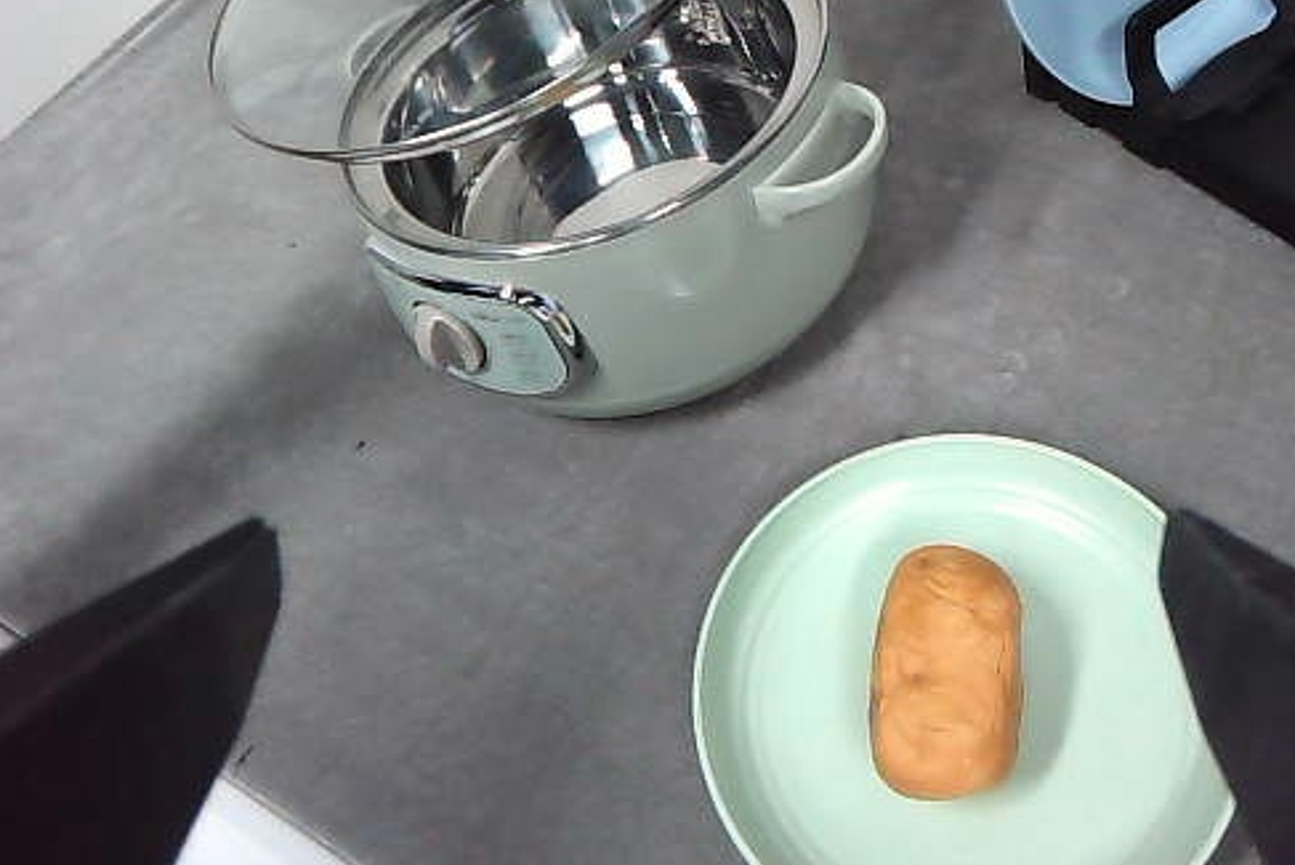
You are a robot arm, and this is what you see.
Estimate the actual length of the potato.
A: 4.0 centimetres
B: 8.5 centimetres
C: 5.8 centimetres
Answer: B: 8.5 centimetres
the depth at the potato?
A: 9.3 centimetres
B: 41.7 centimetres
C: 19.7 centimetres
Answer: B: 41.7 centimetres
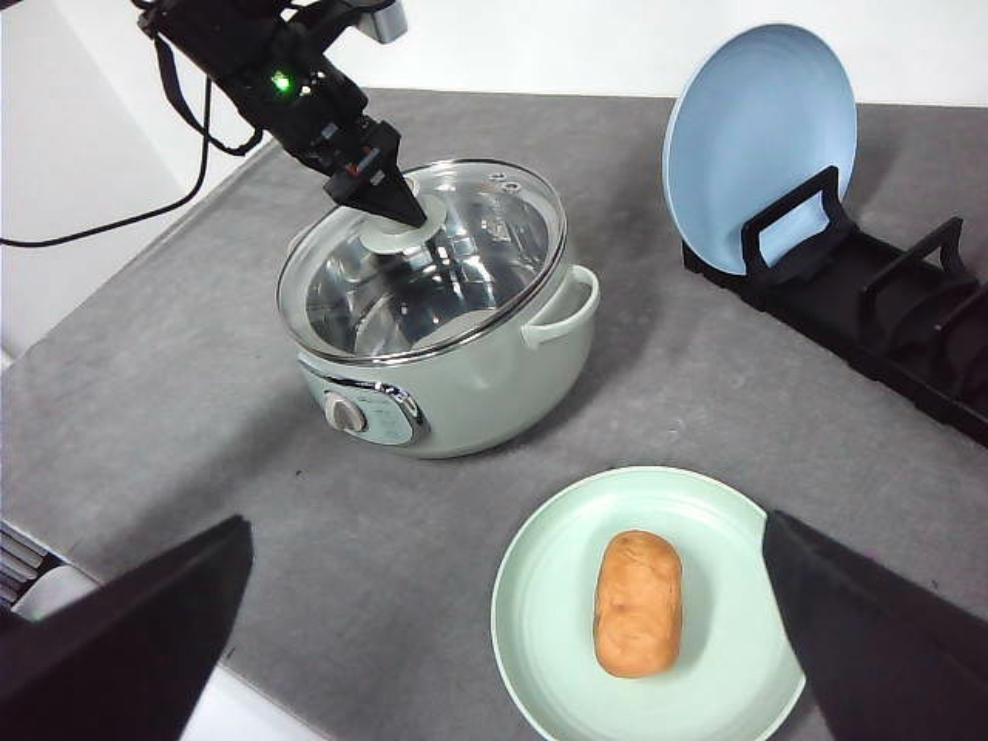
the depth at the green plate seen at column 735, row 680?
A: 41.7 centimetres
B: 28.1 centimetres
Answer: A: 41.7 centimetres
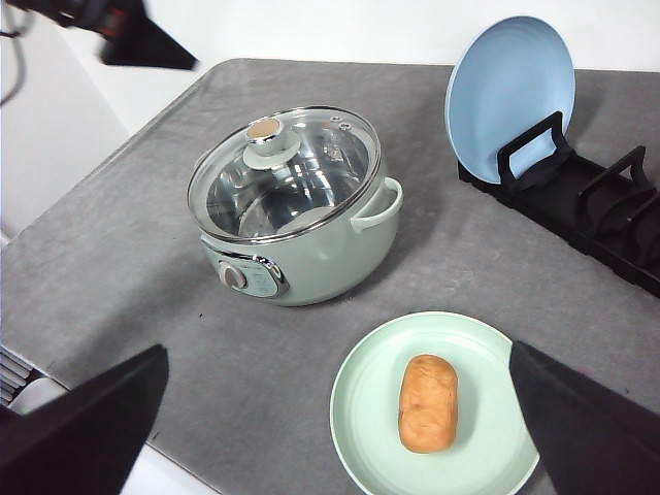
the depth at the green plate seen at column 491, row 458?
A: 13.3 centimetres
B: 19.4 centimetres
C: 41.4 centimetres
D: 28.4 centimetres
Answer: C: 41.4 centimetres
